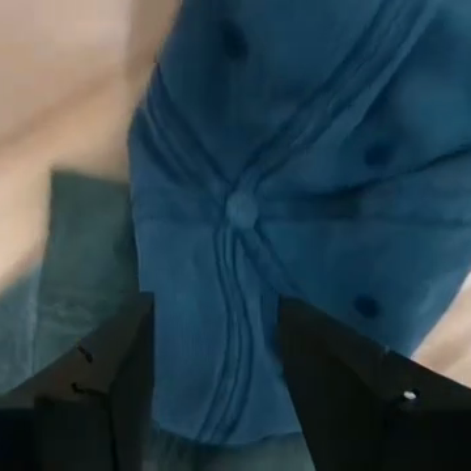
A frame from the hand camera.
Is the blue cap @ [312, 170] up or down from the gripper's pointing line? Up.
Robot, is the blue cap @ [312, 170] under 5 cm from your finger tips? Nope.
